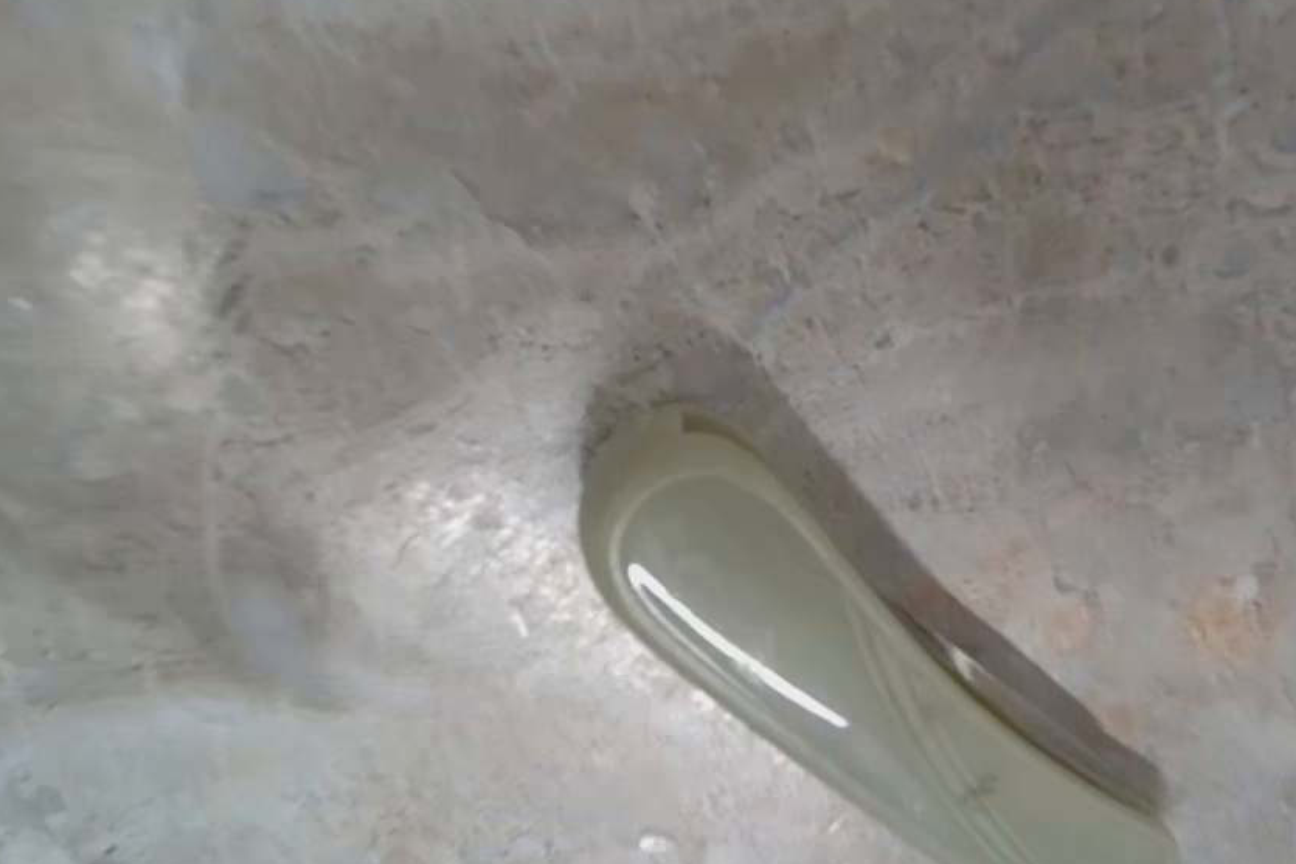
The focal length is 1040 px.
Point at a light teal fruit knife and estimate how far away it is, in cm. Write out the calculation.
Pixel: (720, 573)
Endpoints: (804, 765), (921, 637)
Size in pixels = √((921 - 804)² + (765 - 637)²) = 173 px
Real size ≈ 1.9 cm
Distance from the camera = focal length × real size / size in pixels = 1040 × 1.9 / 173 = 11.4 cm
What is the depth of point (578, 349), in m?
0.102
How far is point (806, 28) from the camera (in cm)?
9.3
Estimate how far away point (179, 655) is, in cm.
10.8
